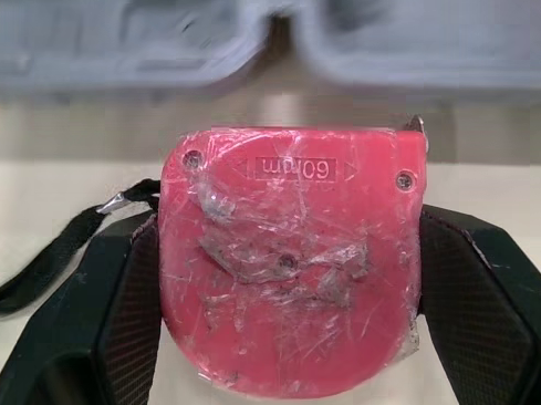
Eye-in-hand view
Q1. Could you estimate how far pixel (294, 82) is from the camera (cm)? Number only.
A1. 11.8

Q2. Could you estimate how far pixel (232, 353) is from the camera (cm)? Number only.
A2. 8.6

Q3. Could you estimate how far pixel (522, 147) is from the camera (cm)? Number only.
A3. 12.1

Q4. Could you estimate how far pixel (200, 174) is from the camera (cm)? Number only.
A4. 8.8

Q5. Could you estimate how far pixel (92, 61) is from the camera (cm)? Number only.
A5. 10.5

